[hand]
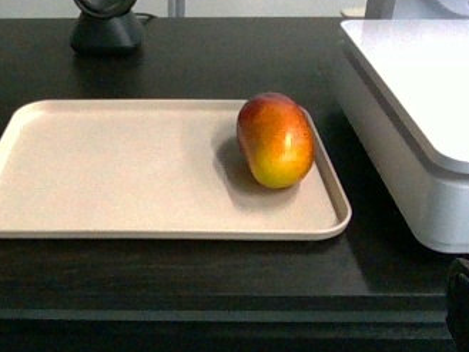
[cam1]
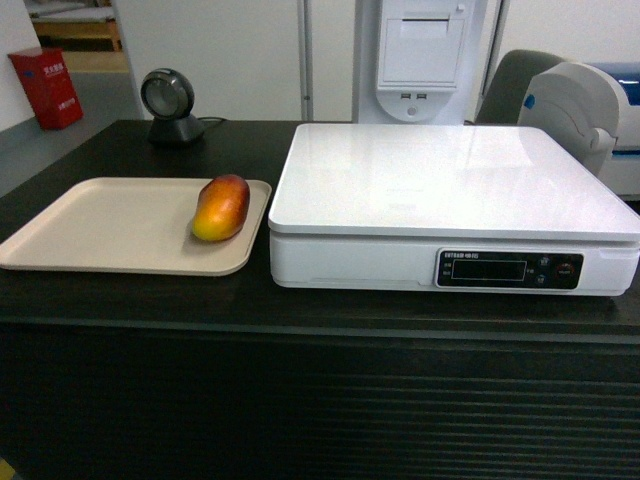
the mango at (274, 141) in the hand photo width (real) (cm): 6.1
